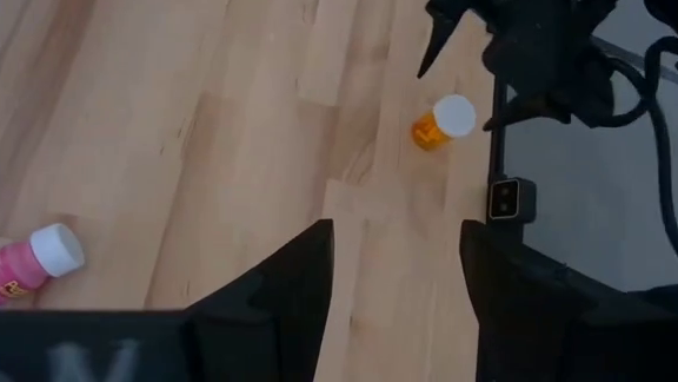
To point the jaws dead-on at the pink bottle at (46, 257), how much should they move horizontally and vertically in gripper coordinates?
248 millimeters to the left; 99 millimeters down
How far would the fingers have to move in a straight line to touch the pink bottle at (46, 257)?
approximately 303 millimeters
